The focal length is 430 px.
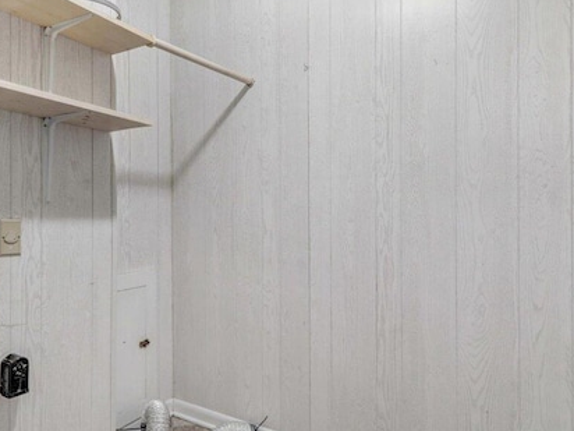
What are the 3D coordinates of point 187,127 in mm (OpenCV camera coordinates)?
(-548, -478, 2278)

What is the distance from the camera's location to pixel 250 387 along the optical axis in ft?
6.95

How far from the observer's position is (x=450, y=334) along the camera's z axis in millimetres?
1699

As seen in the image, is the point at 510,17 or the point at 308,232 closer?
the point at 510,17

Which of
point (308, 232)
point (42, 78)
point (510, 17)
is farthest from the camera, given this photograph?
point (308, 232)

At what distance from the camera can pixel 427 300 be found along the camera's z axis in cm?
174

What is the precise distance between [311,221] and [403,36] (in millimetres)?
851

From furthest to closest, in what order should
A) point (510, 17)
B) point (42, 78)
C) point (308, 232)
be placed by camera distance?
point (308, 232), point (510, 17), point (42, 78)

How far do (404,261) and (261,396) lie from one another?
98 cm

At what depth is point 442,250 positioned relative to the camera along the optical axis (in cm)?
171

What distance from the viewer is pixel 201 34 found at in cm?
224

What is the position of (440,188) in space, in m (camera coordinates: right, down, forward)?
(0.59, -0.10, 1.71)

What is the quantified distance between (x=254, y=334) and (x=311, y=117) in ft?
3.55

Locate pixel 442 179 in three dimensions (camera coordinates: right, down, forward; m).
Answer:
(0.59, -0.14, 1.71)

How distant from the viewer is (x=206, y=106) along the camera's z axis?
7.25ft

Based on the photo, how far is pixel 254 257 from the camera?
211cm

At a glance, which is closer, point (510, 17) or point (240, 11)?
point (510, 17)

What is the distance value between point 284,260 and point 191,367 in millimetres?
836

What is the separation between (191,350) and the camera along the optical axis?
89.7 inches

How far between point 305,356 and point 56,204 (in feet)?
4.13

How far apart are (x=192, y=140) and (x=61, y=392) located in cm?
135

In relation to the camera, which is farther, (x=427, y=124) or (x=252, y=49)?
(x=252, y=49)

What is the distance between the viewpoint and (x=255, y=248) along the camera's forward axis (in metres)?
2.10
